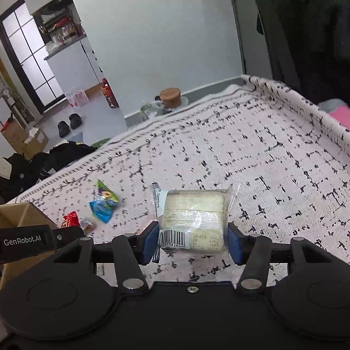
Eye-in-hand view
The estimated depth of the spot at pixel (164, 162) from the camera is 33cm.
The spot at pixel (145, 86) is at a depth of 126cm.
Out of the spot at pixel (228, 55) and the spot at pixel (244, 30), the one further from the camera is the spot at pixel (228, 55).
